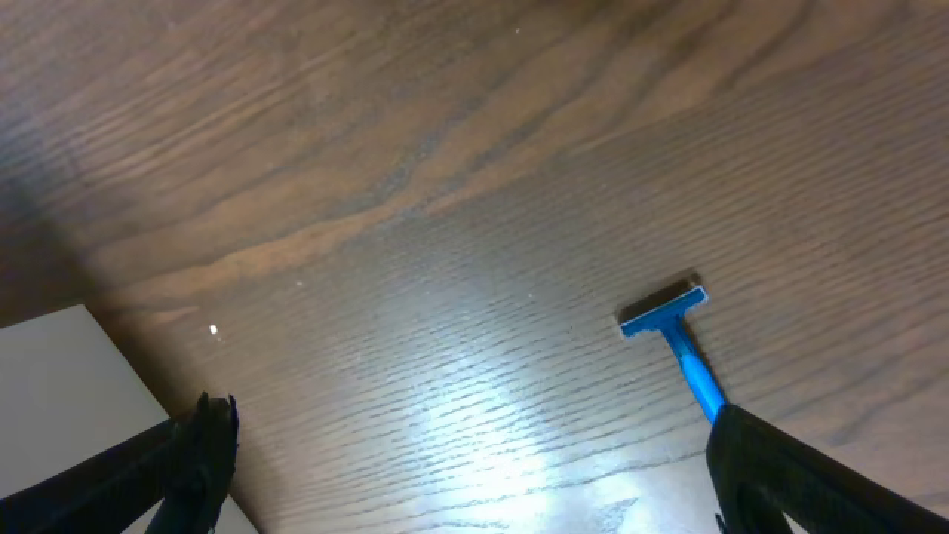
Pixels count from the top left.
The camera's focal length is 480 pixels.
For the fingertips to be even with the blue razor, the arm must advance 12.6 cm.
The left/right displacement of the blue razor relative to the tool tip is 8.8 cm to the right.
